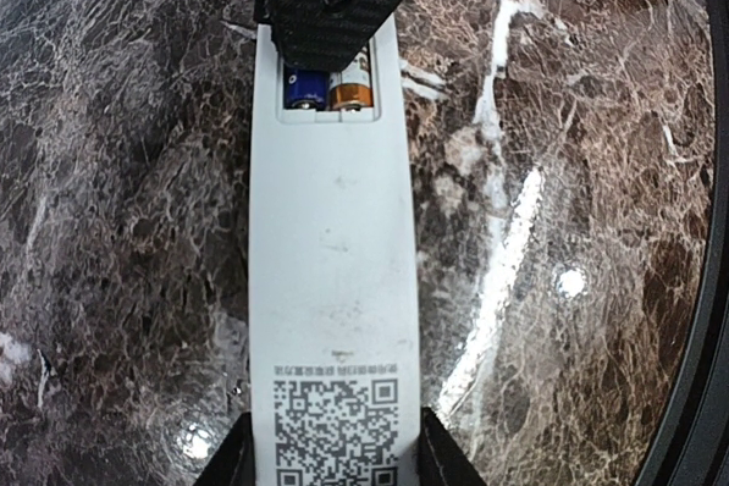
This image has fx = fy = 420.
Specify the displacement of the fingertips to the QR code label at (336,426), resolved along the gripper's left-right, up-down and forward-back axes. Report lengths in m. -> left: 0.001 m, then up: 0.015 m, then back: 0.010 m
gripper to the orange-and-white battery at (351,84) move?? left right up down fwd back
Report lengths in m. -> right: 0.003 m, then up: 0.074 m, then forward: 0.037 m
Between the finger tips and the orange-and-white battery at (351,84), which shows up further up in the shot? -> the orange-and-white battery at (351,84)
